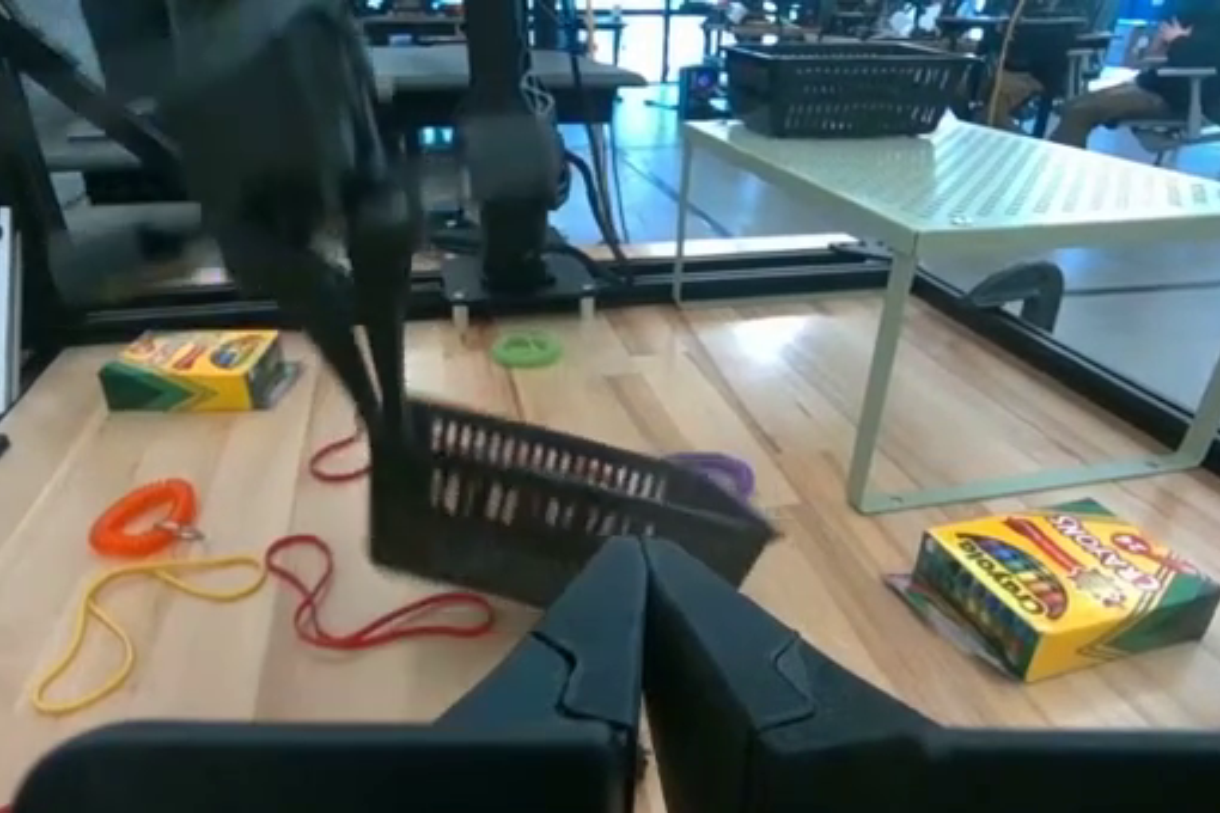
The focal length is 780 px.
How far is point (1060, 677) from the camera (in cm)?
31.7
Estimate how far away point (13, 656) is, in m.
0.32
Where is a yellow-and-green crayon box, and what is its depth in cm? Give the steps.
Position in the image: (1075, 594)
Endpoints: (952, 609), (1192, 566)
Apparent size = sqrt((1192 - 952)^2 + (609 - 566)^2) = 244 px
True size: about 10.4 cm
Depth = focal length * true size / apparent size = 780 * 10.4 / 244 = 33.2 cm
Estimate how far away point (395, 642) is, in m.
0.33
